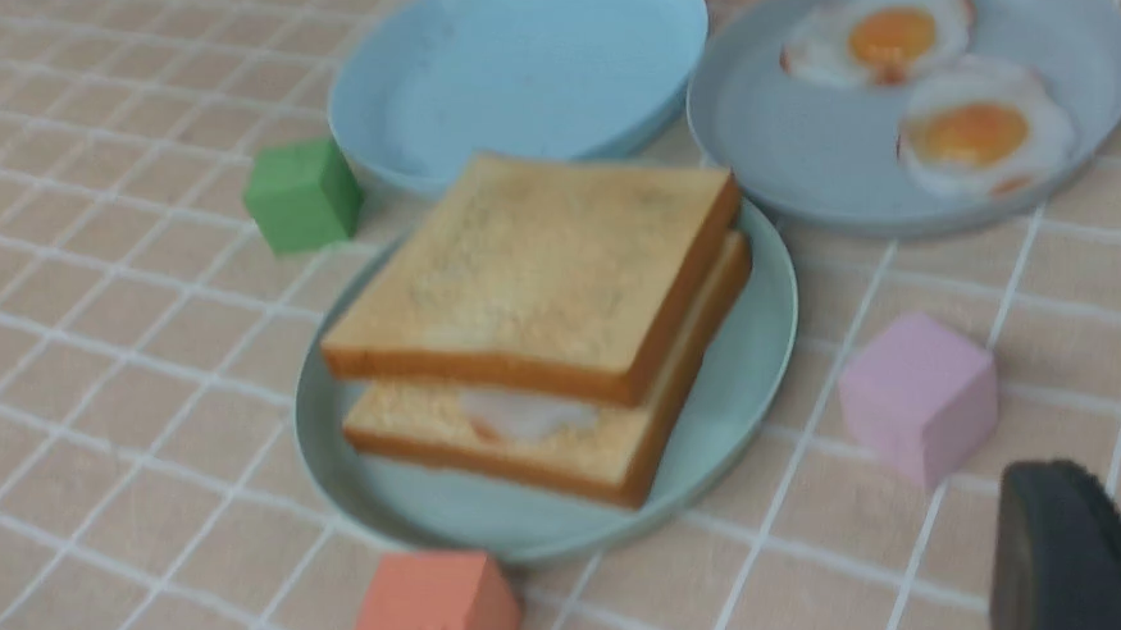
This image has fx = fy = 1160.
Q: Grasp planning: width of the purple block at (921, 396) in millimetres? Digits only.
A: 47
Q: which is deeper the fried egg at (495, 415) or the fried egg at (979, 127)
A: fried egg at (979, 127)
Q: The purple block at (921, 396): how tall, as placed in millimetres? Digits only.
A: 35
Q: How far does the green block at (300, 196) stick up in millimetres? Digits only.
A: 33
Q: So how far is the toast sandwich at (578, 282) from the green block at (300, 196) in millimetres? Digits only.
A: 164
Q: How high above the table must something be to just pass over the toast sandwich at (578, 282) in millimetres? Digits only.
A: 51
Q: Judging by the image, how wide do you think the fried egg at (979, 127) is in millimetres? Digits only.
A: 67
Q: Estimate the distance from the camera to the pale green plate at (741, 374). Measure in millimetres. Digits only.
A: 412
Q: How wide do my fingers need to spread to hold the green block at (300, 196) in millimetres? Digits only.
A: 47
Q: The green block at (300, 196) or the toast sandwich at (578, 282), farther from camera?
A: green block
